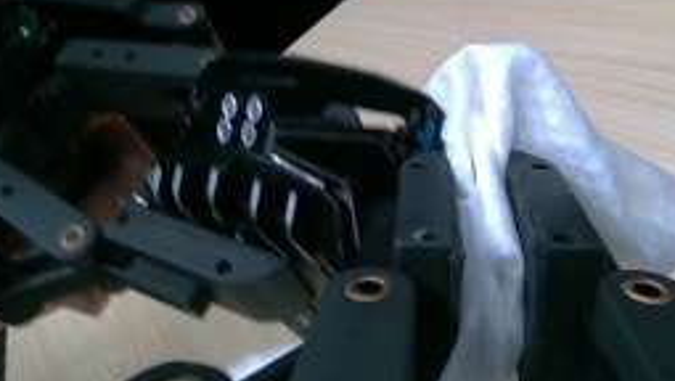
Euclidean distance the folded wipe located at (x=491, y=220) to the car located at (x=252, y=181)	5.6 cm
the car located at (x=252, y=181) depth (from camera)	12.4 cm
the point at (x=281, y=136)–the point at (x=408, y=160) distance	3.7 cm
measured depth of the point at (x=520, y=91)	11.1 cm
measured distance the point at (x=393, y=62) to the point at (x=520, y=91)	33.4 cm
